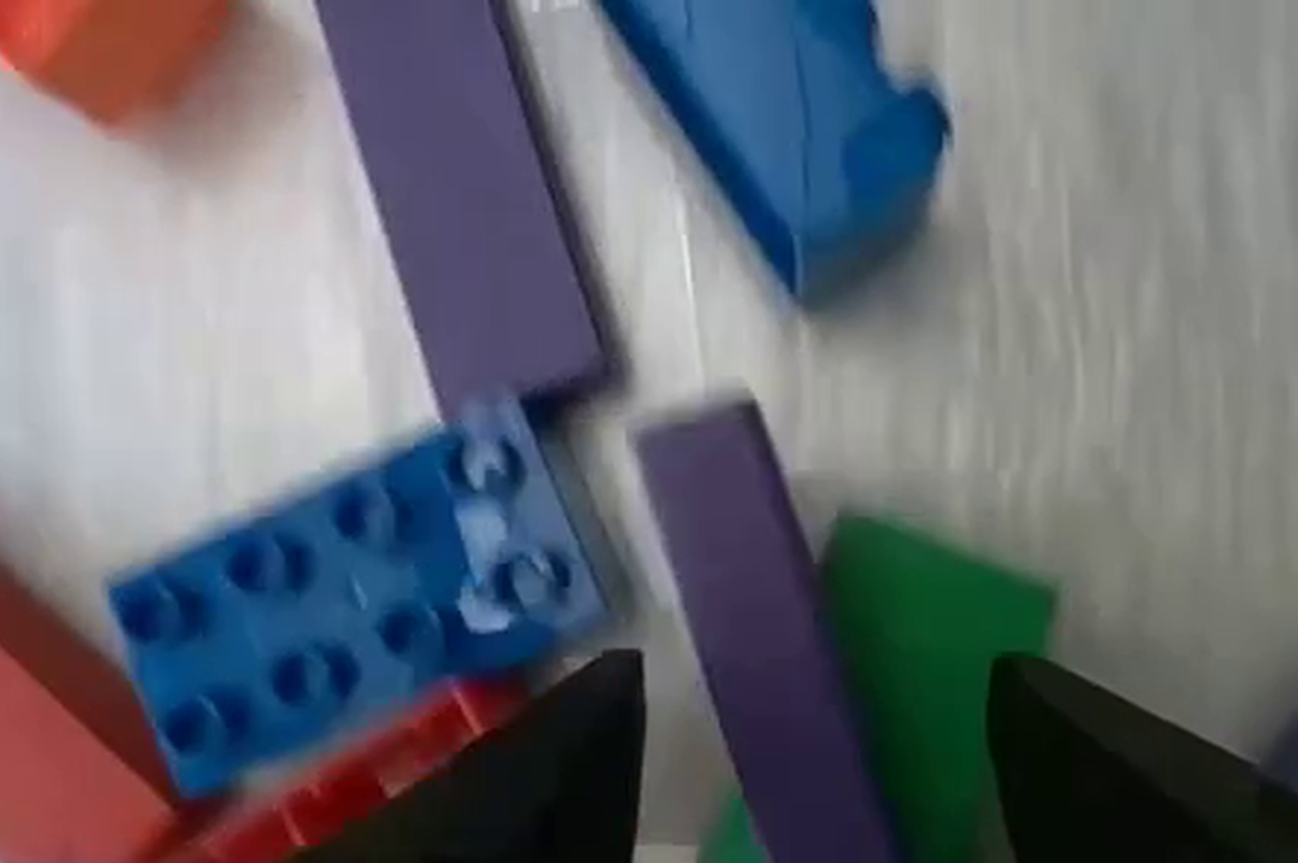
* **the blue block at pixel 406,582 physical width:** 3 cm
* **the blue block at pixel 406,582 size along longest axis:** 6 cm
